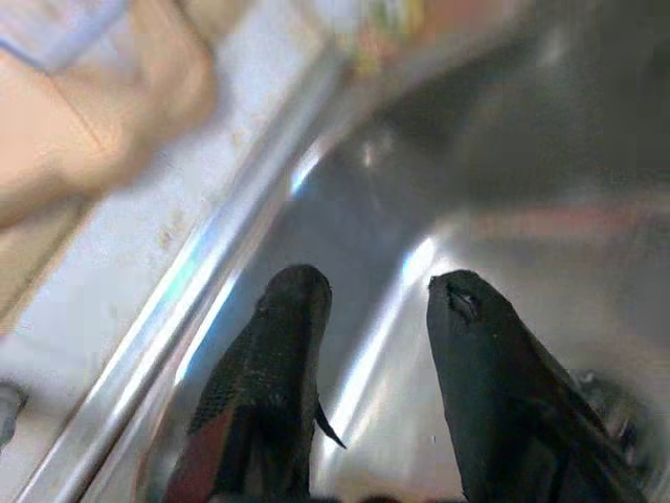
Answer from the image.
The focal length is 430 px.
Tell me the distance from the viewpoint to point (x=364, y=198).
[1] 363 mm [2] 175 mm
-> 1
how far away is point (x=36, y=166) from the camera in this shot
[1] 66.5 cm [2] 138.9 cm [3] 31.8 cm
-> 3
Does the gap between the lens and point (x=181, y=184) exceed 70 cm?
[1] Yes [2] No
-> 2
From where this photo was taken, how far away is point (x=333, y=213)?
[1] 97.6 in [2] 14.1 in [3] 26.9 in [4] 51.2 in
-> 2
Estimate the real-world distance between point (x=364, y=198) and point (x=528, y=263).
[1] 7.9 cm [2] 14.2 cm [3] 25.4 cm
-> 2
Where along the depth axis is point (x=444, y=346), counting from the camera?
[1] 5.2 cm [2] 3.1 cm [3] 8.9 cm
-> 3
